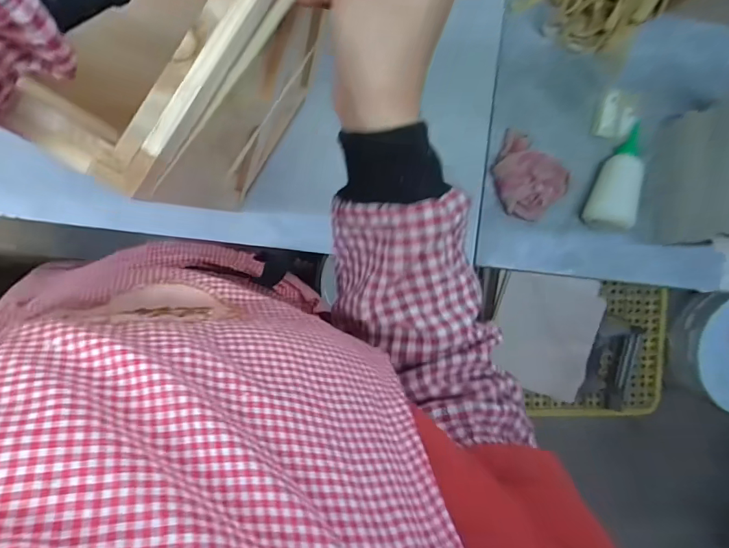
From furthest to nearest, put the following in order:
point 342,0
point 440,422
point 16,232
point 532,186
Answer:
point 16,232 > point 532,186 > point 440,422 > point 342,0

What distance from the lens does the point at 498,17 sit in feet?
2.03

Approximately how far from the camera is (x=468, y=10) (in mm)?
637

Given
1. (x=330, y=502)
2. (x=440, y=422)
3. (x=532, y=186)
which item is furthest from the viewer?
(x=532, y=186)

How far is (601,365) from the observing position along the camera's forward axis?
1.11m

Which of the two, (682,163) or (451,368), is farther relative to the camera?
(682,163)

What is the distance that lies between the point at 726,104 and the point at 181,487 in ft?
2.46

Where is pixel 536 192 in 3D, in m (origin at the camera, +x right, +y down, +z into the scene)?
(0.240, -0.114, 0.627)

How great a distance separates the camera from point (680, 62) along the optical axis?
2.135 ft

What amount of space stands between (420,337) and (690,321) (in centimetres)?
112.9

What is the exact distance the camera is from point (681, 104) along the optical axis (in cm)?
65.1

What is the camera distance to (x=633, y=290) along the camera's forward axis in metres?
1.17

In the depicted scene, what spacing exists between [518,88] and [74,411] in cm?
66.6

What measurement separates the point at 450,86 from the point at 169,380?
0.63 metres

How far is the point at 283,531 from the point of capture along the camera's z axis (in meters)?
0.14

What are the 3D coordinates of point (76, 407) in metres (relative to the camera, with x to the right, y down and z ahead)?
(-0.089, 0.041, 0.139)

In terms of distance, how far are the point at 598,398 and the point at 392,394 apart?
1098mm

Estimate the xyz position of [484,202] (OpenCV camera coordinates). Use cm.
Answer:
(17.1, -10.1, 63.9)

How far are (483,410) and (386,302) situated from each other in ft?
0.28

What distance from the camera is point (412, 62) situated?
9.19 inches

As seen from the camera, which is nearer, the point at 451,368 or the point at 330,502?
the point at 330,502

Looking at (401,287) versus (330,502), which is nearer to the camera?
(330,502)

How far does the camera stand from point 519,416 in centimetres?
28.9
